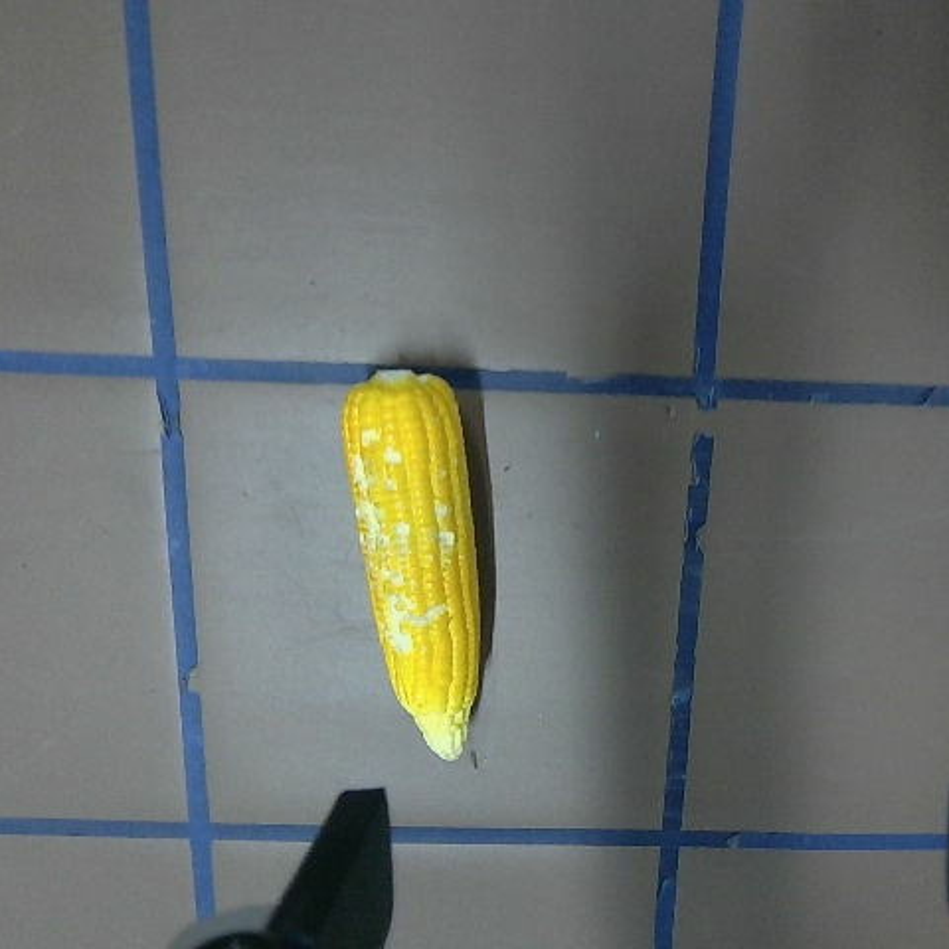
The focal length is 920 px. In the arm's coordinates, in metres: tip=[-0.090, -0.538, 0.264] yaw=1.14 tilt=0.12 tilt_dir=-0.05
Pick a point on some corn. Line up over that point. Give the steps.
Corn: pixel (402, 426)
Where the gripper would land: (595, 473)
Error right in the picture ≈ -0.079 m
Error up in the picture ≈ 0.032 m
Picture right, in the arm's axes = (cos(yaw), sin(yaw)) = (cos(1.14), sin(1.14)) = (0.418, 0.909)
Picture up, in the arm's axes = (-sin(yaw), cos(yaw)) = (-0.909, 0.418)
Move = error right × picture right + error up × picture up = -0.079 × (0.418, 0.909) + 0.032 × (-0.909, 0.418) = (-0.062, -0.058) m
Goal = tip + move = (-0.090, -0.538) + (-0.062, -0.058) = (-0.152, -0.596) m
Length of the move = √((-0.062)² + (-0.058)²) = 0.085 m
Lined up to begin with (within 0.02 m)? 0.085 ≥ 0.02, so no
